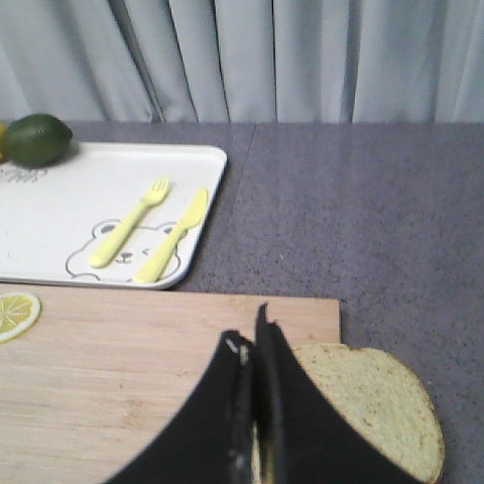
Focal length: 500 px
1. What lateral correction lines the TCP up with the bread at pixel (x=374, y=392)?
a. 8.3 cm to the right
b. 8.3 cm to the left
a
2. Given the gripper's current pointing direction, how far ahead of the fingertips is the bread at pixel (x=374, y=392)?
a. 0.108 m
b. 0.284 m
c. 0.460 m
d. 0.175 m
d
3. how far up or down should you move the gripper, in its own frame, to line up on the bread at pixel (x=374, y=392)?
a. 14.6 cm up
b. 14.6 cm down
b
